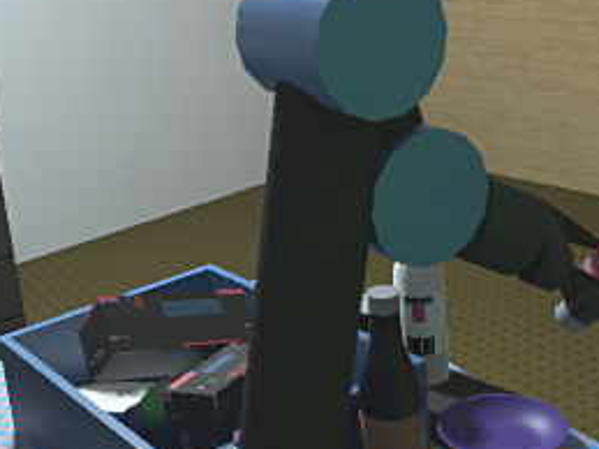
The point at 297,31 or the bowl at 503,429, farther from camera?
the bowl at 503,429
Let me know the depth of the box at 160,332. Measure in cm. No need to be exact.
110 centimetres
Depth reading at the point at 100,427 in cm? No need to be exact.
100 centimetres
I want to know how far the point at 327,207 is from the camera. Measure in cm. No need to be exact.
68 centimetres
